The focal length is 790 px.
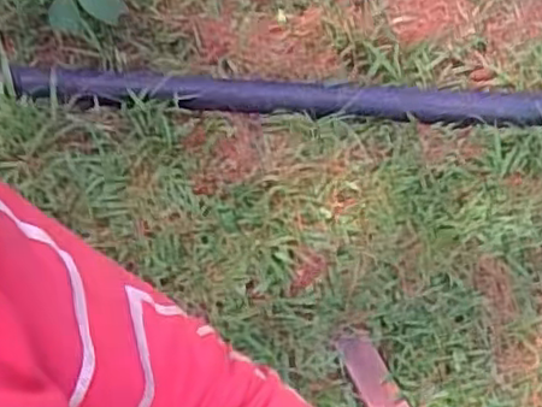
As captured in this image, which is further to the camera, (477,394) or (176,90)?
(176,90)

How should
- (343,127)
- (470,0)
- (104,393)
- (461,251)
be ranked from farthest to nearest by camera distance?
(470,0) > (343,127) > (461,251) > (104,393)

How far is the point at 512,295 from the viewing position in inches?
63.01

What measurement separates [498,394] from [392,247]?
385mm

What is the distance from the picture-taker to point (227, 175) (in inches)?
72.28

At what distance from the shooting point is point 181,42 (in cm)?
214.2

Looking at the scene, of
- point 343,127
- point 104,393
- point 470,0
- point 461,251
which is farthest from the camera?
point 470,0

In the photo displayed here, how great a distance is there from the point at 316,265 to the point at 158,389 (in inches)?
51.82

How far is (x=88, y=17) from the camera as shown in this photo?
2100 mm

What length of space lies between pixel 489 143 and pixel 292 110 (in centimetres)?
47.7

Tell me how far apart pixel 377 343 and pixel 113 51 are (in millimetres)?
1055

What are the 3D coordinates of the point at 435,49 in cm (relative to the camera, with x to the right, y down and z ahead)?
(40.9, -38.1, 197.7)

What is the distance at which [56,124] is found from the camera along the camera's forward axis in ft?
6.443

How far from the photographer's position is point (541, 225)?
1695 millimetres

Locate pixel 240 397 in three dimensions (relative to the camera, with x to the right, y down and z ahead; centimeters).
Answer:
(-1.6, 10.2, 41.3)

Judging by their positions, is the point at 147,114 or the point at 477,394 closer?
the point at 477,394

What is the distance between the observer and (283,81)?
205.6 cm

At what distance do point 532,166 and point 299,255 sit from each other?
0.571 metres

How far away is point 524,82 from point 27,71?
4.007ft

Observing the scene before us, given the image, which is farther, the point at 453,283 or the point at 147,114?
the point at 147,114

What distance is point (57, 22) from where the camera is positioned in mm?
2152

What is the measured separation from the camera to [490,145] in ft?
5.974

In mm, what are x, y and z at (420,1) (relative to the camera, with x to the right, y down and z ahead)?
(392, -524, 2082)
